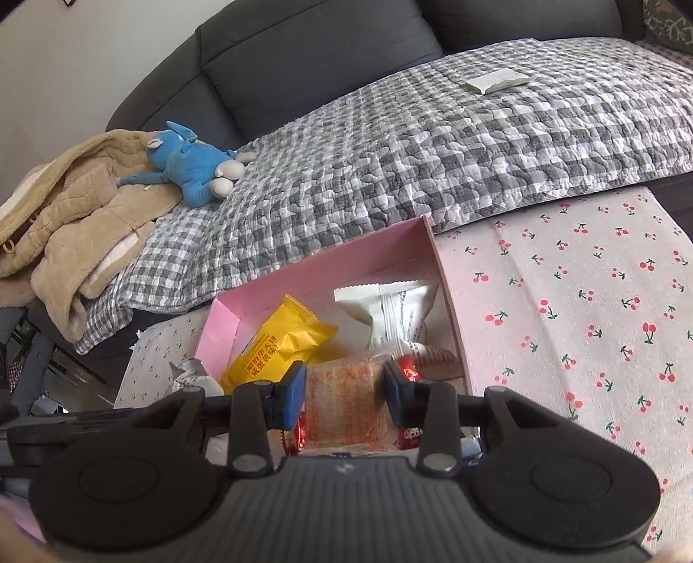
> I need to know: is the spot at pixel 293,338 nearer the camera than the spot at pixel 345,140 is? (Y/N)
Y
> The spot at pixel 80,283 and the spot at pixel 289,182: which one is nearer to the camera?
The spot at pixel 289,182
> Report the depth value at the spot at pixel 313,118. Use cm.
Roughly 62.3 cm
> For this image, determine the depth of the spot at pixel 377,56. Use cm.
Roughly 58.4 cm
> Please report the distance between the lens and the spot at pixel 608,221. Use cm.
Roughly 22.2 cm
> The spot at pixel 377,56 and the spot at pixel 345,140: distance? Use cm.
Roughly 35.4 cm
